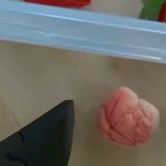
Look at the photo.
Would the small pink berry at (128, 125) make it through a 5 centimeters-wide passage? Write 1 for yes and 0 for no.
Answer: 1
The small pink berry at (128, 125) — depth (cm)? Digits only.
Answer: 9.2
